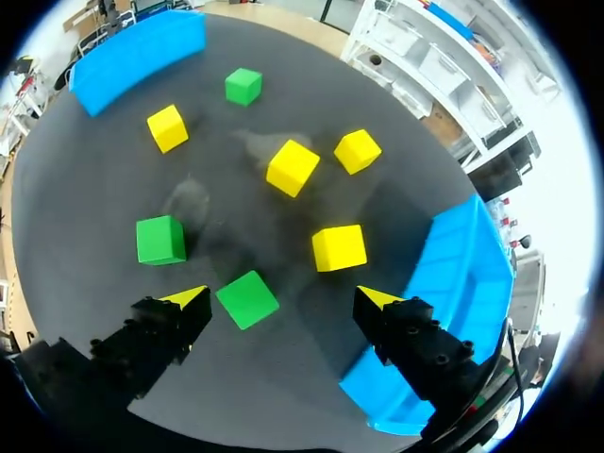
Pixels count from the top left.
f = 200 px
the yellow cube located at (339, 248) distance from lens (centimeters) = 13.3
farther object (the green cube located at (247, 297) | the surface at (364, 107)) = surface at (364, 107)
farther-by the surface at (131, 260) vs the surface at (429, 315) (centimeters) = 6.9
the surface at (436, 233) camera distance (centimeters) = 17.7
farthest of the surface at (394, 151) and the surface at (208, 115) = surface at (394, 151)
depth to the surface at (454, 224) (centimeters) = 15.4
estimated 3D distance, the yellow cube located at (339, 248) to the green cube located at (247, 297) (centimeters) = 6.8
